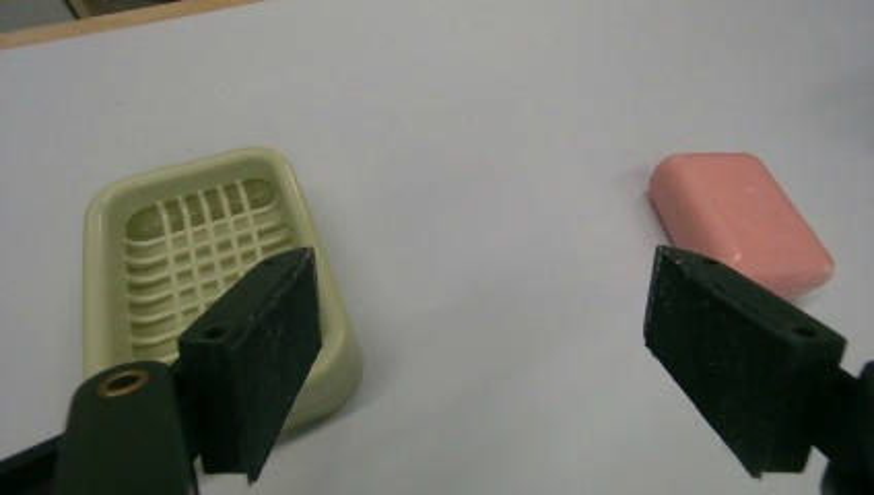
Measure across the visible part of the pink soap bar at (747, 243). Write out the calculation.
True size ~ 7.8 cm
Endpoints: (683, 156), (786, 295)
Size in the image = sqrt((786 - 683)**2 + (295 - 156)**2) = 173 px
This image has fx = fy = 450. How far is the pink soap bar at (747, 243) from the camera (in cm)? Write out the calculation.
Depth = focal length * true size / size in the image = 450 * 7.8 / 173 = 20.3 cm
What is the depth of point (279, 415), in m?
0.078
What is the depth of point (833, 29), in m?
0.358
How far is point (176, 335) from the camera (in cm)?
17.0
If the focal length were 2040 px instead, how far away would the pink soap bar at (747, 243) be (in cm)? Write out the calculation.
Depth = focal length * true size / size in the image = 2040 * 7.8 / 173 = 92.0 cm
